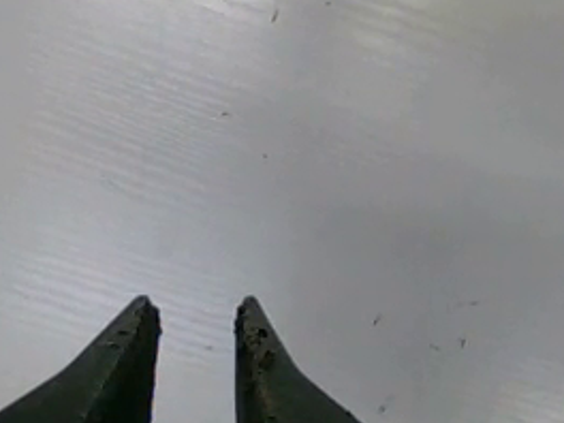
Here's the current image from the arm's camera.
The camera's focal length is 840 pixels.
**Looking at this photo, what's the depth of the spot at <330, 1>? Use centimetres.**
28.1 cm

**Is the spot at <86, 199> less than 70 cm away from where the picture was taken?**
Yes

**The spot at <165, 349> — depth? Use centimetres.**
31.5 cm

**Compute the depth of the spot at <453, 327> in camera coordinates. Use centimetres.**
30.7 cm

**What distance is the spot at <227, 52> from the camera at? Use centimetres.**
28.6 cm

